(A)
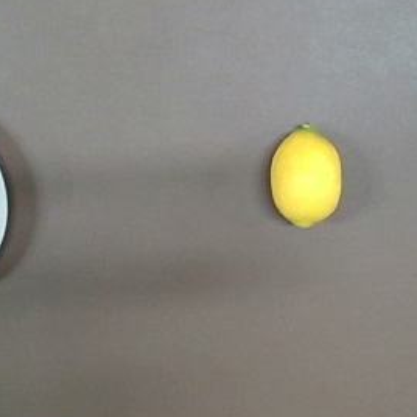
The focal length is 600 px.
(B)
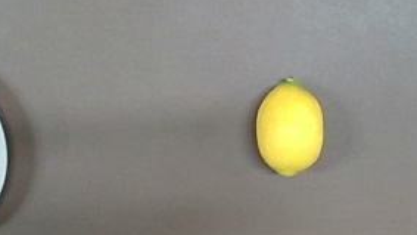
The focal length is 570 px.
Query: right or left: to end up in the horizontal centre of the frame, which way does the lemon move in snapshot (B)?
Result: left
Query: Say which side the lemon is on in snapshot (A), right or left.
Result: right
